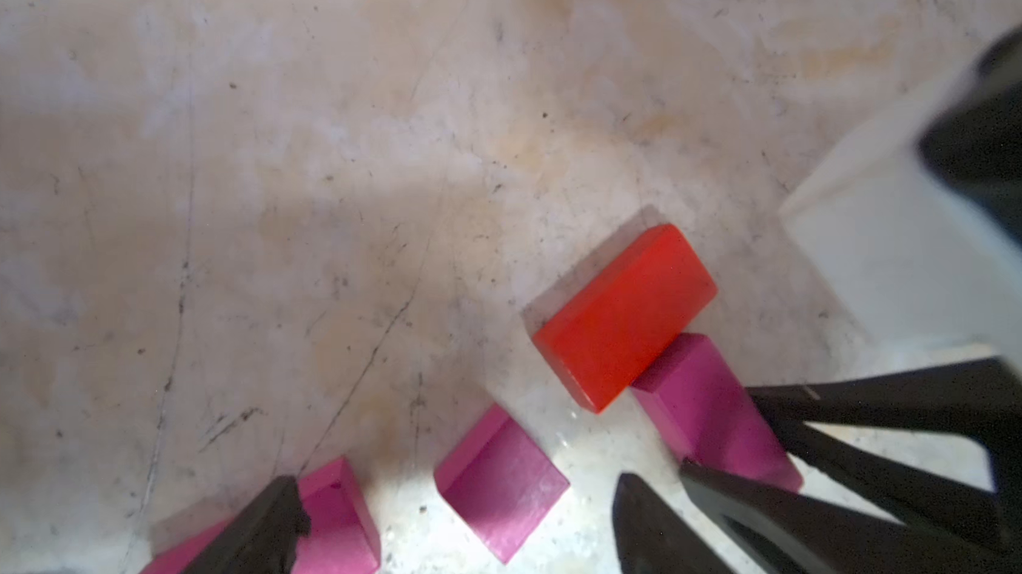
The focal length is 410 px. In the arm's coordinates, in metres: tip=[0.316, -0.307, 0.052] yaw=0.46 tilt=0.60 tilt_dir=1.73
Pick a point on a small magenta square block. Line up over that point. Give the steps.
Small magenta square block: at (501, 497)
Spot straight below the gripper: (428, 443)
Offset right in the image ≈ 0.021 m
Offset up in the image ≈ -0.012 m
Image right, in the arm's axes = (cos(yaw), sin(yaw)) = (cos(0.46), sin(0.46)) = (0.896, 0.444)
Image up, in the arm's axes = (-sin(yaw), cos(yaw)) = (-0.444, 0.896)
Move = offset right · image right + offset up · image up = 0.021 · (0.896, 0.444) + (-0.012) · (-0.444, 0.896) = (0.024, -0.001) m
Target = tip + move = (0.316, -0.307) + (0.024, -0.001) = (0.340, -0.308) m
Distance to move = √(0.024² + (-0.001)²) = 0.024 m
Already lined up (within 0.02 m)? 0.024 ≥ 0.02, so no
